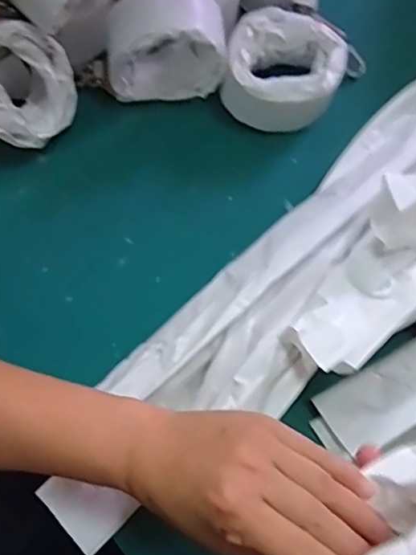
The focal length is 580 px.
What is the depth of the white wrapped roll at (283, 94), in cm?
50.2
